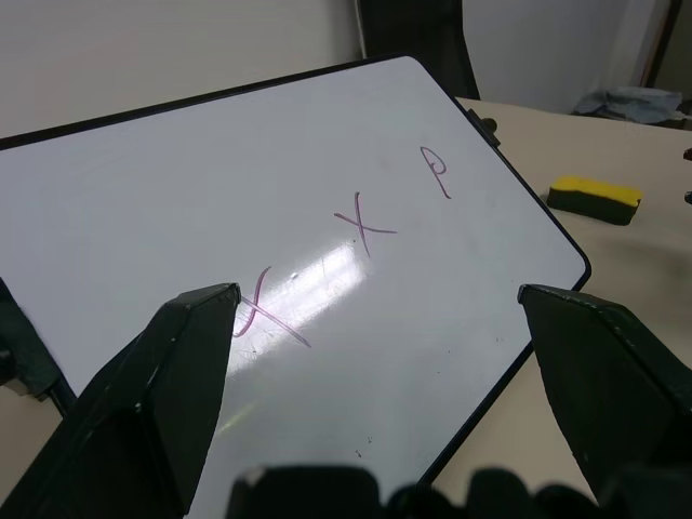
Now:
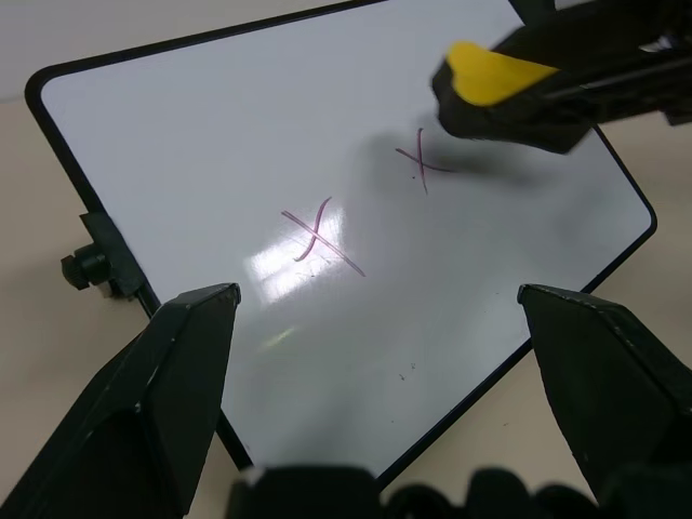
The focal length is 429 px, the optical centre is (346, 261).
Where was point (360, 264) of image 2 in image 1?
[304, 334]
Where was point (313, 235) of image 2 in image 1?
[252, 307]
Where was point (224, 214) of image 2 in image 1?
[153, 293]
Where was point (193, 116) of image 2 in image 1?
[117, 193]
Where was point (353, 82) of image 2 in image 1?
[285, 151]
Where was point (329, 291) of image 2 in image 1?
[273, 366]
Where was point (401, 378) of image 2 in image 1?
[359, 455]
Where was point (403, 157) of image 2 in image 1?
[342, 221]
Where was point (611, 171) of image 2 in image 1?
[541, 220]
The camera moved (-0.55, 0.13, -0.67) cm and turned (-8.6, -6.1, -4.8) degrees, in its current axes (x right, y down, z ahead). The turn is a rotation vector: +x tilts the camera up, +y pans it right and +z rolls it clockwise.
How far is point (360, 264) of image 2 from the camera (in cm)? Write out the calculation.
Match in image 1: (304, 334)
Lens distortion: small
Corrected for the turn = (304, 334) rotated by (8.6, 6.1, 4.8) degrees = (347, 267)
Shift in x = 347 - 360 = -13 px
Pixels from centre = 347 - 346 = 1 px
Depth = (focal length · move right - pixels from centre · move ahead) / shift = (429 · (-0.55) - 1 · (-0.67)) / (-13) = (-235.95 - (-0.67)) / (-13) = -235.28 / (-13) = 18.1 cm
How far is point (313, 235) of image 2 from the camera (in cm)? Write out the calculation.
Match in image 1: (252, 307)
Lens distortion: small
Corrected for the turn = (252, 307) rotated by (8.6, 6.1, 4.8) degrees = (298, 236)
Shift in x = 298 - 313 = -15 px
Pixels from centre = 298 - 346 = -48 px
Depth = (focal length · move right - pixels from centre · move ahead) / shift = (429 · (-0.55) - (-48) · (-0.67)) / (-15) = (-235.95 - 32.16) / (-15) = -268.11 / (-15) = 17.9 cm
